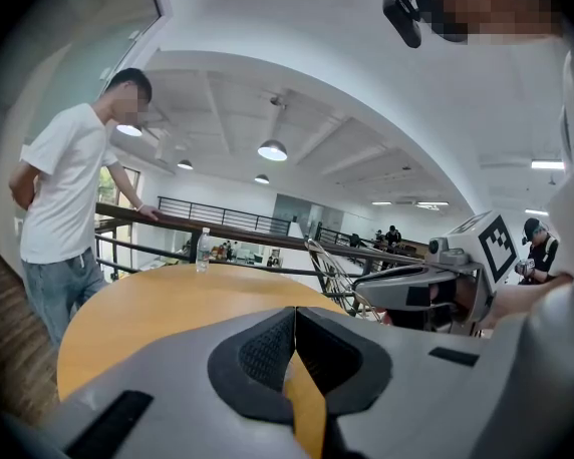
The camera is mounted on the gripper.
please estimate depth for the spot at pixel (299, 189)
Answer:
6.37 meters.
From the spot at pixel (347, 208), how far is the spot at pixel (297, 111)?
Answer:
4.97 meters.
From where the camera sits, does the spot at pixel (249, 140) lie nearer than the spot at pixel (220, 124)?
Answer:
No.
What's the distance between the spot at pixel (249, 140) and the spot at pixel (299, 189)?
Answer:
2.81 meters.
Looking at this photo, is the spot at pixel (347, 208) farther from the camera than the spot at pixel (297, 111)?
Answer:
Yes.
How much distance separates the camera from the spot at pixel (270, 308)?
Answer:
0.56 meters.
